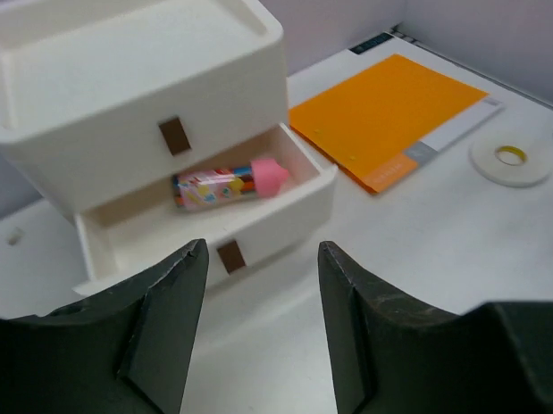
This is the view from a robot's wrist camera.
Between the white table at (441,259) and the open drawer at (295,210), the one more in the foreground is the open drawer.
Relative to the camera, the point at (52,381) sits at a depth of 0.051 metres.
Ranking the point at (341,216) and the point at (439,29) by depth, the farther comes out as the point at (439,29).
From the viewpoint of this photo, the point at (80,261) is 0.485 metres away.
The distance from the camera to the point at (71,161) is 0.321 metres.
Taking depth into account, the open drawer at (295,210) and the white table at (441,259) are 0.229 metres apart.
